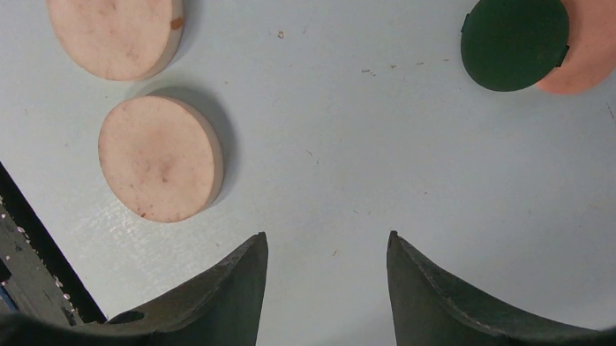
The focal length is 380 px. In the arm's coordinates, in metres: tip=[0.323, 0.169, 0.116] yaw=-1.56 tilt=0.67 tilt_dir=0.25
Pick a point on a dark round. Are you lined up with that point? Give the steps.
Dark round: pixel (514, 31)
Spot straight below the gripper: (356, 187)
Offset right in the image ≈ 0.081 m
Offset up in the image ≈ 0.088 m
Image right, in the arm's axes = (cos(yaw), sin(yaw)) = (cos(-1.56), sin(-1.56)) = (0.011, -1.000)
Image up, in the arm's axes = (-sin(yaw), cos(yaw)) = (1.000, 0.011)
Move = offset right × image right + offset up × image up = 0.081 × (0.011, -1.000) + 0.088 × (1.000, 0.011) = (0.089, -0.080) m
Goal = tip + move = (0.323, 0.169) + (0.089, -0.080) = (0.412, 0.089) m
Length of the move = √(0.089² + (-0.080)²) = 0.120 m
Lined up (within 0.02 m)? 0.120 ≥ 0.02, so no
